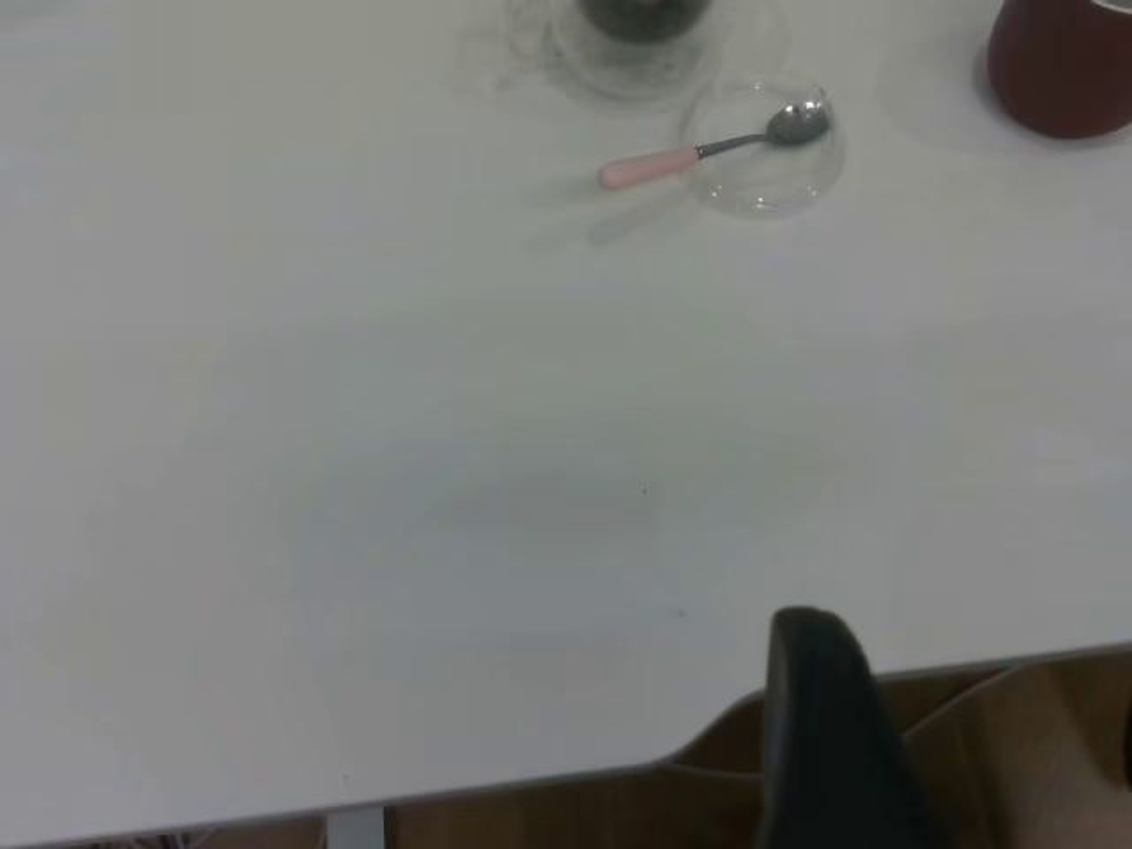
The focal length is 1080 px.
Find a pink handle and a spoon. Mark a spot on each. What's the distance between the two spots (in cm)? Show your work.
Pink handle: pixel (627, 172), depth ≈ 56.1 cm
Spoon: pixel (800, 124), depth ≈ 56.9 cm
Offset in the image plane ≈ 9.4 cm
Depth offset = 56.9 - 56.1 = 0.8 cm
Straight-line distance = sqrt(offset in the image plane^2 + depth offset^2) = sqrt(9.4^2 + 0.8^2) = 9.4 cm
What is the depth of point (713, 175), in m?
0.564
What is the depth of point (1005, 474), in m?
0.492
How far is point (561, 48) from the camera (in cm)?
60.3
